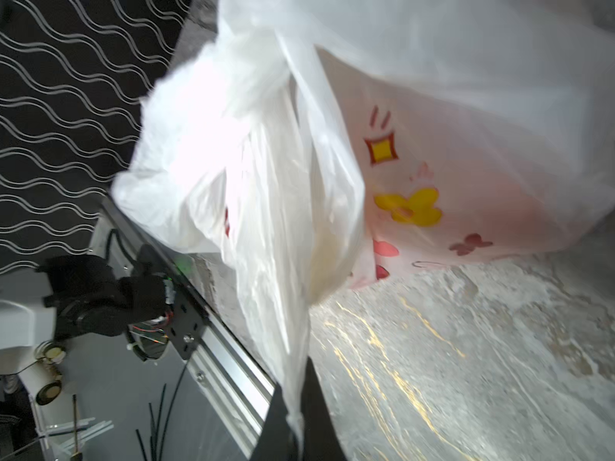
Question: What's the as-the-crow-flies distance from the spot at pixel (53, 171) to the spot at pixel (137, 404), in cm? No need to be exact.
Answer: 42 cm

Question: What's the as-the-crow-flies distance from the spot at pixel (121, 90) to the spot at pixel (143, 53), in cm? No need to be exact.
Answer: 8 cm

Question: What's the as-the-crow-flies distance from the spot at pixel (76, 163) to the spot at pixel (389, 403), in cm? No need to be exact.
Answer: 64 cm

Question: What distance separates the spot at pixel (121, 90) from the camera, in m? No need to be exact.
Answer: 0.48 m

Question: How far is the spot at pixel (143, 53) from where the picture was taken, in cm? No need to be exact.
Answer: 48 cm

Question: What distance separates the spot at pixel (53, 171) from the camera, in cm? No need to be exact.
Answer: 46 cm

